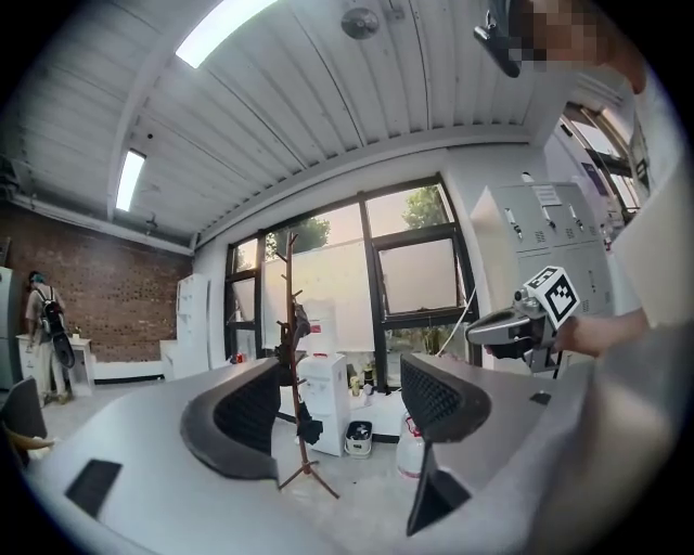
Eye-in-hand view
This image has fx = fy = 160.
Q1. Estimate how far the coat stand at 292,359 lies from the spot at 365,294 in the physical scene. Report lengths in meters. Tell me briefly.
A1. roughly 1.09 meters

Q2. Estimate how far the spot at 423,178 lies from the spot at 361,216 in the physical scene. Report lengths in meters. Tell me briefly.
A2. roughly 0.90 meters

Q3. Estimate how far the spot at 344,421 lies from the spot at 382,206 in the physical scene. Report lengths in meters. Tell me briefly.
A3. roughly 2.22 meters

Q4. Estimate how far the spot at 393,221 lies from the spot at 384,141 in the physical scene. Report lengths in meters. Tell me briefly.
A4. roughly 0.91 meters

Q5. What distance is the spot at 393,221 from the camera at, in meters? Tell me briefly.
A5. Maybe 1.79 meters.

